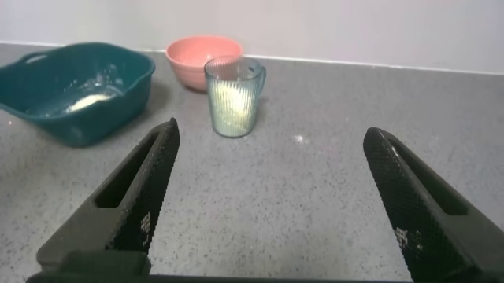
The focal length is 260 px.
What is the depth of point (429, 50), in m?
0.629
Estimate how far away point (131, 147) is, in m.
0.397
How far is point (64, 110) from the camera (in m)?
0.447
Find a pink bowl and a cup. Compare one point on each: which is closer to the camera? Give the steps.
Pink bowl: at (191, 51), depth ≈ 53.9 cm
Cup: at (235, 74), depth ≈ 42.3 cm
Depths: 42.3 < 53.9
Closer to the camera: cup
